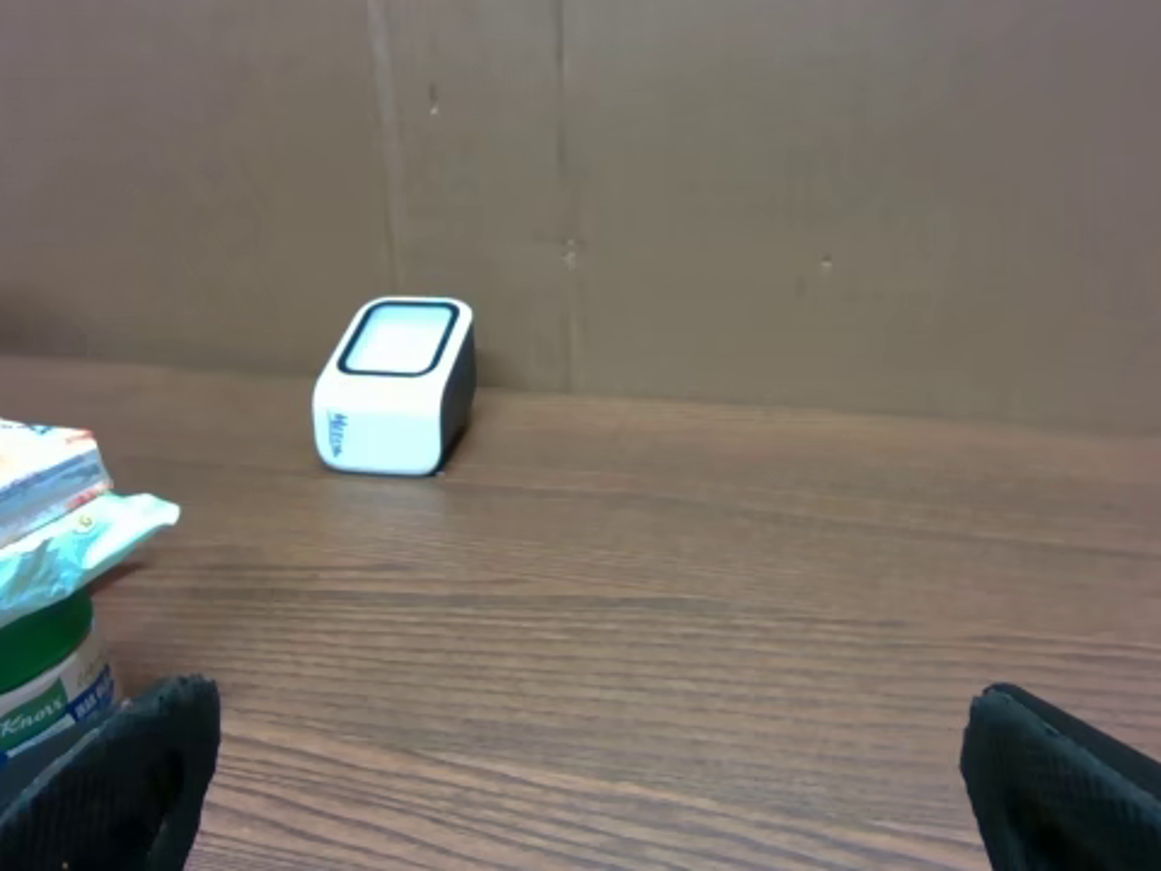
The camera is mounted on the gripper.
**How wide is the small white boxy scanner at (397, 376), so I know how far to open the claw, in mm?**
about 111 mm

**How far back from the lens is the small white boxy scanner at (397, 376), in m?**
about 0.522 m

